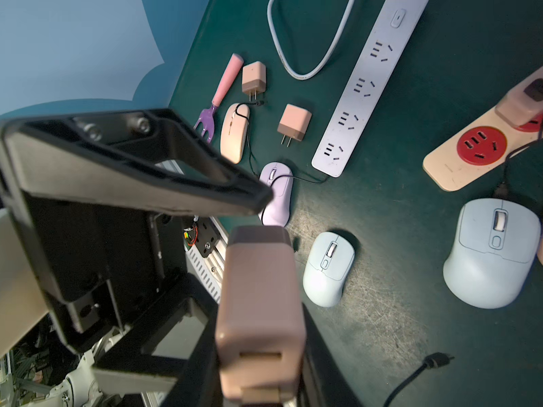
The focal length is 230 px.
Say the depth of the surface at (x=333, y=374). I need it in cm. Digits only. 7.2
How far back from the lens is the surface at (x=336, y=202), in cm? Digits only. 35.7
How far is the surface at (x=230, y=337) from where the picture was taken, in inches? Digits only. 2.6
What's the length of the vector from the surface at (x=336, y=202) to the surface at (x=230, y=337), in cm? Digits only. 31.4
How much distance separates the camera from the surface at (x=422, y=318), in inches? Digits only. 12.0
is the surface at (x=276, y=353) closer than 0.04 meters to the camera No.
